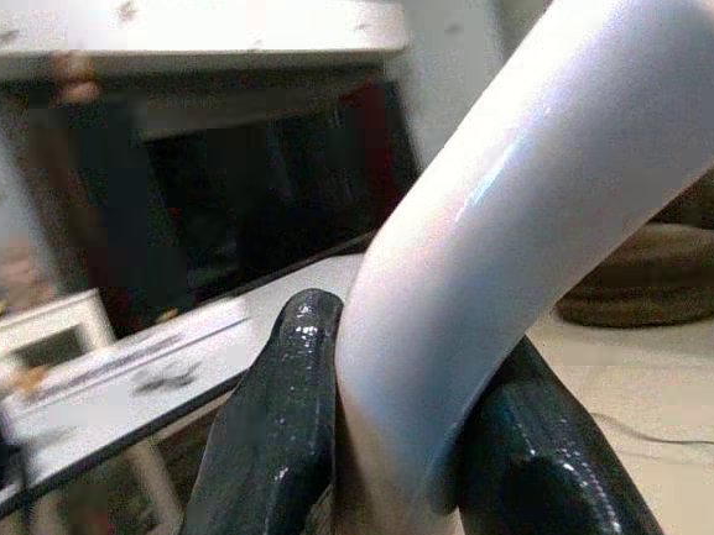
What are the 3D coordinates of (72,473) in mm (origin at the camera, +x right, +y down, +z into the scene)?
(-411, 298, 714)

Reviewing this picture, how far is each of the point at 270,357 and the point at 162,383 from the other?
96.9 cm

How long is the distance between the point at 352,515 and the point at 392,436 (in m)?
0.014

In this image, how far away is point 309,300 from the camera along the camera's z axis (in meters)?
0.077

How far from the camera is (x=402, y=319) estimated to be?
0.205ft

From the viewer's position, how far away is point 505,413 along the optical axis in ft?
0.200

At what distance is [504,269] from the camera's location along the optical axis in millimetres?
59

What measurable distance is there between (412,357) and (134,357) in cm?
111.2

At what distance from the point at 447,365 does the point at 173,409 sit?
0.852m

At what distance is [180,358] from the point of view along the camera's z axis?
1.071m

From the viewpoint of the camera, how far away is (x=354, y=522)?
68mm

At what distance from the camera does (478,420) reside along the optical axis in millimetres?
64

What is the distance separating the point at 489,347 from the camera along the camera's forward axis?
6.1 cm

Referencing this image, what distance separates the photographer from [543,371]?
0.216 ft

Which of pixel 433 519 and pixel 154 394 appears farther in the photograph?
pixel 154 394

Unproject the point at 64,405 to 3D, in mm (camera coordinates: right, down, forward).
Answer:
(-555, 263, 938)

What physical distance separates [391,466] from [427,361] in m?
0.015

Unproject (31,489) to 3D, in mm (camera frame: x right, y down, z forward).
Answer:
(-449, 307, 682)

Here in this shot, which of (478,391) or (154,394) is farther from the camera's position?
(154,394)
